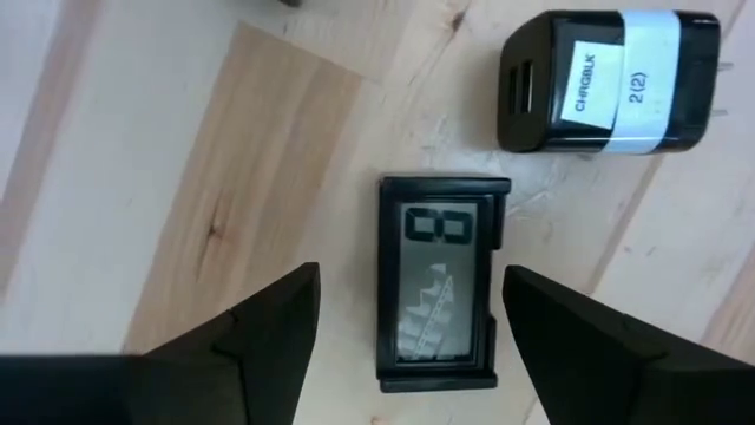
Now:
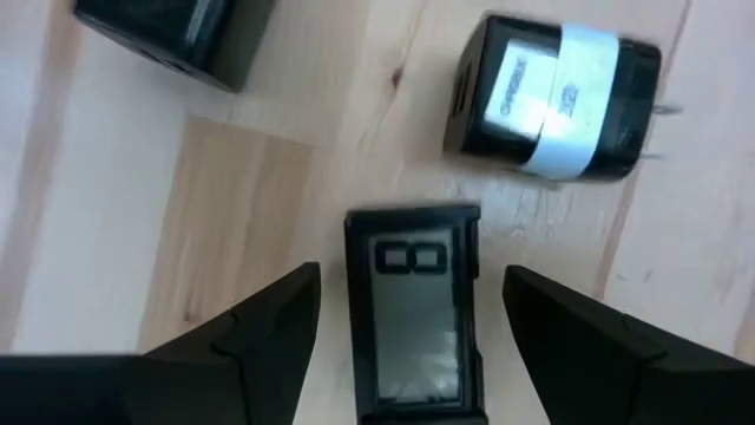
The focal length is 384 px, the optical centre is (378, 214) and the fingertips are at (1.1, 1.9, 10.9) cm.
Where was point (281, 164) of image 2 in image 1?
[328, 90]
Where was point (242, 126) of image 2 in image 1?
[294, 44]
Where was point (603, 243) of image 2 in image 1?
[618, 216]
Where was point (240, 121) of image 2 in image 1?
[294, 35]
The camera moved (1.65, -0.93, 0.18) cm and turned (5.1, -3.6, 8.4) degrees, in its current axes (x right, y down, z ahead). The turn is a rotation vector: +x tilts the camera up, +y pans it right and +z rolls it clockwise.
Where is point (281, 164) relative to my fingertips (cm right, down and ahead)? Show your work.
Same point in image 1: (328, 90)
Lens distortion: small
Corrected for the turn = (328, 90) rotated by (-5.1, 3.6, -8.4) degrees = (339, 134)
Disparity in x = 339 - 281 = 58 px
Pixels from centre = 339 - 378 = -39 px
Depth = (focal length · move right - pixels from centre · move ahead) / disparity = (384 · 1.65 - (-39) · 0.18) / 58 = (633.6 - (-7.02)) / 58 = 640.62 / 58 = 11.0 cm
Right of the camera = (x - centre x) · depth / focal length = (281 - 378) · 11.0 / 384 = -2.8 cm
Down from the camera = (y - centre y) · depth / focal length = (164 - 214) · 11.0 / 384 = -1.4 cm
From the fingertips = (right, down, depth) - fingertips = (-2.8, -1.4, 11.0) - (1.1, 1.9, 10.9) = (-3.9, -3.3, 0.1) cm
Between the fingers? no
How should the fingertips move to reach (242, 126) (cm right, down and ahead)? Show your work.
Same point in image 1: (294, 44)
Lens distortion: small
Corrected for the turn = (294, 44) rotated by (-5.1, 3.6, -8.4) degrees = (301, 97)
Disparity in x = 301 - 242 = 59 px
Pixels from centre = 301 - 378 = -77 px
Depth = (focal length · move right - pixels from centre · move ahead) / disparity = (384 · 1.65 - (-77) · 0.18) / 59 = (633.6 - (-13.86)) / 59 = 647.46 / 59 = 11.0 cm
Right of the camera = (x - centre x) · depth / focal length = (242 - 378) · 11.0 / 384 = -3.9 cm
Down from the camera = (y - centre y) · depth / focal length = (126 - 214) · 11.0 / 384 = -2.5 cm
From the fingertips = (right, down, depth) - fingertips = (-3.9, -2.5, 11.0) - (1.1, 1.9, 10.9) = (-5.0, -4.4, 0.1) cm
Between the fingers? no
